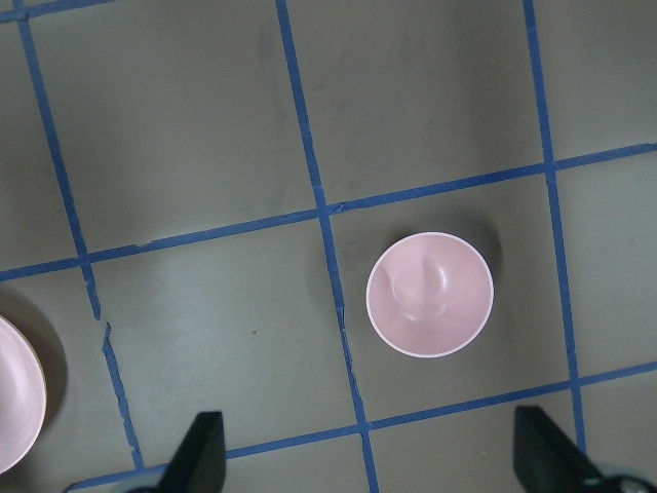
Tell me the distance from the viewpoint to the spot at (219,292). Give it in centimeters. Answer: About 48.4 centimeters
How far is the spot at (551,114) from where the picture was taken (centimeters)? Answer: About 47.3 centimeters
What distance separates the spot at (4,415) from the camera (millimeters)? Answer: About 487 millimeters
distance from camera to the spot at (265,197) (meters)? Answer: About 0.472 meters
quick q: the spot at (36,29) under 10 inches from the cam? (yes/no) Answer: No
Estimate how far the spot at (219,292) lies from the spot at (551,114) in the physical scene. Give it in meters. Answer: About 0.377 meters
